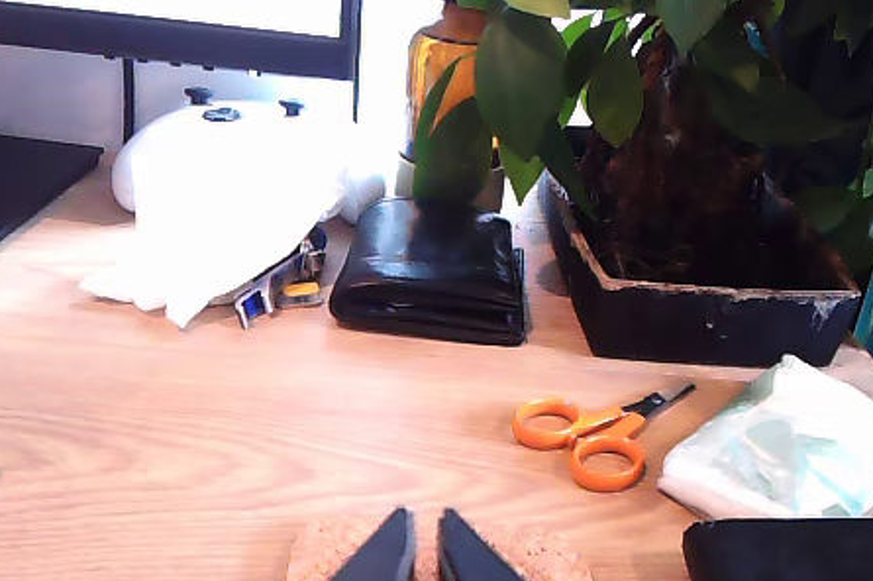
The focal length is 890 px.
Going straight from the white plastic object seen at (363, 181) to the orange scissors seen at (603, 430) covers 22 centimeters.
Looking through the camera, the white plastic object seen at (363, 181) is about 51 centimeters away.
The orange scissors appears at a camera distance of 36 centimeters.
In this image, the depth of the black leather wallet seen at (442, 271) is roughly 43 centimeters.
